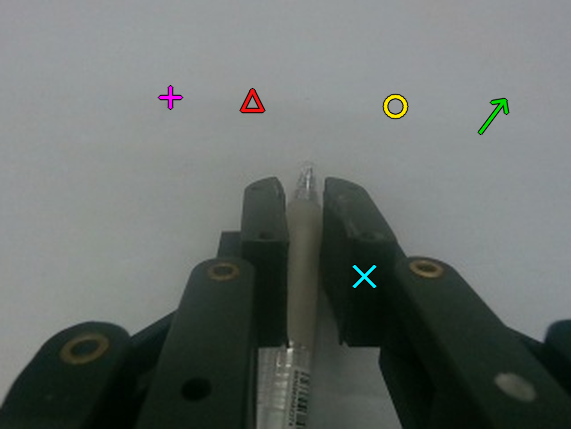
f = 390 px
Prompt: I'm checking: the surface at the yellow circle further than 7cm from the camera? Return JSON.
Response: {"estimate": true}

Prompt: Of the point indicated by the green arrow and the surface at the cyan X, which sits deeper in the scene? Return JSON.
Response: {"estimate": "point indicated by the green arrow"}

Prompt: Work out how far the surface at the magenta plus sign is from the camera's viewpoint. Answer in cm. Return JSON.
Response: {"estimate_cm": 13.6}

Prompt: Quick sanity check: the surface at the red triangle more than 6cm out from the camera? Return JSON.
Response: {"estimate": true}

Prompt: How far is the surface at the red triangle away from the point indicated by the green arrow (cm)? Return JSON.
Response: {"estimate_cm": 9.1}

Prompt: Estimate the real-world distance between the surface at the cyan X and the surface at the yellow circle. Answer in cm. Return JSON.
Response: {"estimate_cm": 8.4}

